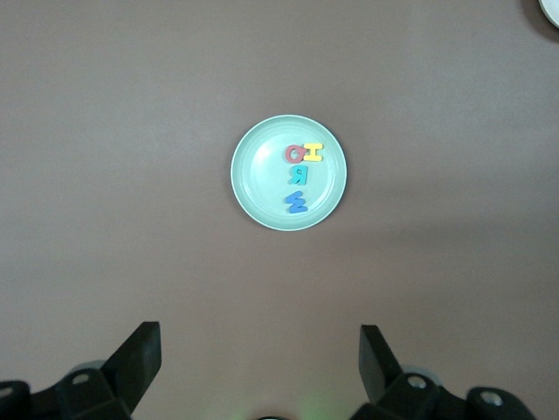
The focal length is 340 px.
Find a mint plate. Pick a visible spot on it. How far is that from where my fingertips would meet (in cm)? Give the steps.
Where the fingertips would meet: at (261, 342), depth ~ 16.4 cm
Mint plate: at (252, 188), depth ~ 60.6 cm
Ahead = object depth - fingertip depth = 60.6 - 16.4 = 44.2 cm
Right of the fingertips ~ -4.2 cm
Down from the fingertips ~ -10.7 cm
Straight-line distance = sqrt(ahead**2 + right**2 + down**2) = sqrt(44.2**2 + (-4.2)**2 + (-10.7)**2) = 45.7 cm
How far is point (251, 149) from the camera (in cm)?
59.1
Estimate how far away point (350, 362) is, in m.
0.670
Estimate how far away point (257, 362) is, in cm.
67.4
